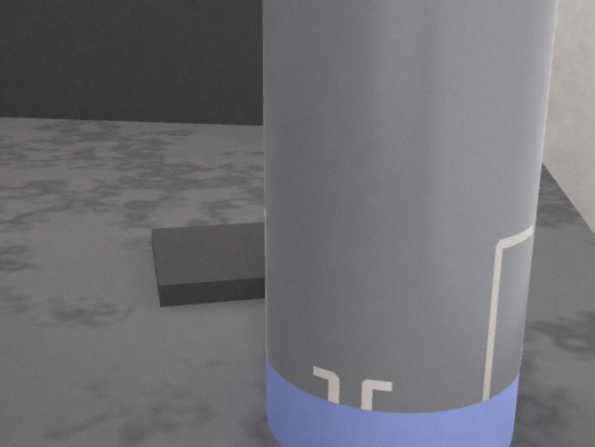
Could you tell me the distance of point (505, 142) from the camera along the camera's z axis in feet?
0.37

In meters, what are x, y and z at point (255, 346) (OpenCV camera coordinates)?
(-0.011, 0.031, 0.181)

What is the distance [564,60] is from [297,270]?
9.176 ft

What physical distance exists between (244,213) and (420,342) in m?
0.18

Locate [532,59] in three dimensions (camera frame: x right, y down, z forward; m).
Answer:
(0.037, -0.026, 0.113)

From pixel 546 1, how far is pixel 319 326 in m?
0.06

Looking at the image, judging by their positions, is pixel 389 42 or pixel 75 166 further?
pixel 75 166

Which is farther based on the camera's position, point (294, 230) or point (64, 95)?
point (64, 95)

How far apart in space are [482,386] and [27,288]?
14.6 cm

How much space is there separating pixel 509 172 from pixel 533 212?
14 millimetres

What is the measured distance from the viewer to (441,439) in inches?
4.95

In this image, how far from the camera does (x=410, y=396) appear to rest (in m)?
0.12

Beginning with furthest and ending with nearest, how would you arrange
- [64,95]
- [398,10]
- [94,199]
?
[64,95] > [94,199] > [398,10]

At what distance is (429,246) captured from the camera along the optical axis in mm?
115

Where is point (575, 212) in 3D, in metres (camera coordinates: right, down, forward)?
(0.116, -0.004, 0.301)

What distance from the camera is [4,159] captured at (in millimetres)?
400

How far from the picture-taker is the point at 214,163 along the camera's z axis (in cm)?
39.3

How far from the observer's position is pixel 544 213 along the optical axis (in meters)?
0.30

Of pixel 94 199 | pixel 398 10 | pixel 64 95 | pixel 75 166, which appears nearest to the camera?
pixel 398 10

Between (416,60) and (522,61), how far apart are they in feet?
0.06

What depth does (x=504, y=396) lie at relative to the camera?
132 mm

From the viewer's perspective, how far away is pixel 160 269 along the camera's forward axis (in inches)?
8.44

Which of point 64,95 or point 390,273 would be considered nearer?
point 390,273
